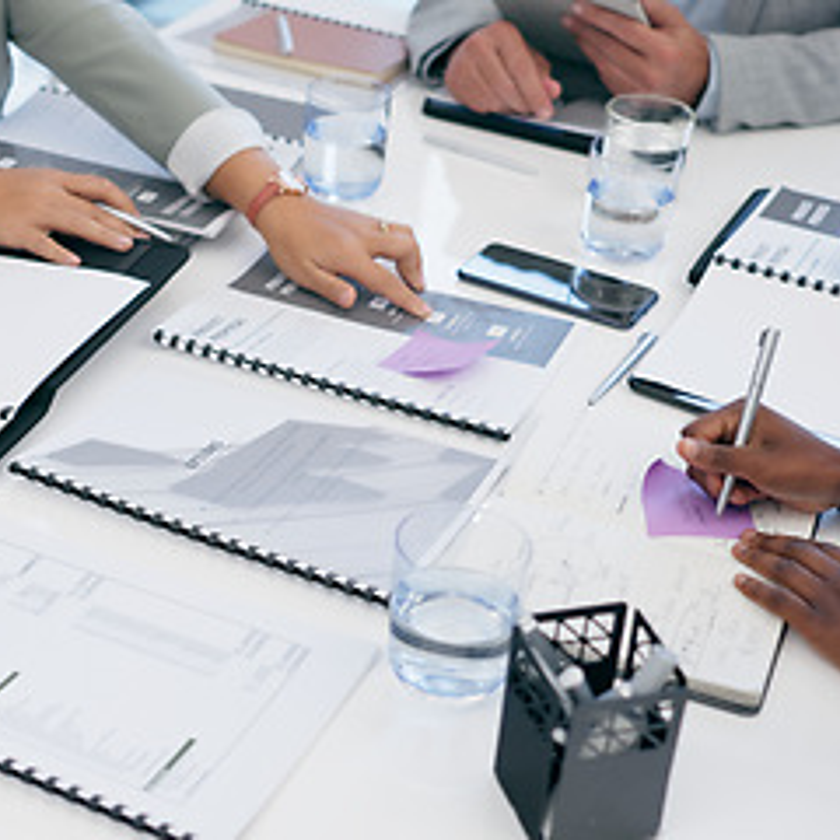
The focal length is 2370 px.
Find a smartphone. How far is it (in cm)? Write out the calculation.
Pixel: (561, 285)
Opposite edges: (460, 267), (652, 306)
Apparent span = √((652 − 460)² + (306 − 267)²) = 196 px
True span ≈ 13.0 cm
Depth = focal length × true span ÷ apparent span = 2370 × 13.0 ÷ 196 = 157.2 cm
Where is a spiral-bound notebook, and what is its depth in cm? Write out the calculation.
Pixel: (253, 470)
Opposite edges: (33, 442), (474, 498)
Apparent span = √((474 − 33)² + (498 − 442)²) = 445 px
True span ≈ 25.1 cm
Depth = focal length × true span ÷ apparent span = 2370 × 25.1 ÷ 445 = 133.7 cm
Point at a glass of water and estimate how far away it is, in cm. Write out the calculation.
Pixel: (456, 600)
Opposite edges: (442, 694), (470, 509)
Apparent span = √((470 − 442)² + (694 − 509)²) = 187 px
True span ≈ 9.6 cm
Depth = focal length × true span ÷ apparent span = 2370 × 9.6 ÷ 187 = 121.7 cm
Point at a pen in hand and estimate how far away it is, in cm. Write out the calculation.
Pixel: (750, 407)
Opposite edges: (719, 512), (771, 327)
Apparent span = √((771 − 719)² + (512 − 327)²) = 192 px
True span ≈ 10.6 cm
Depth = focal length × true span ÷ apparent span = 2370 × 10.6 ÷ 192 = 130.8 cm
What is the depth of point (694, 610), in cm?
124.0
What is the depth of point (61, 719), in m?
1.155
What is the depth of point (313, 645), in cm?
121.5
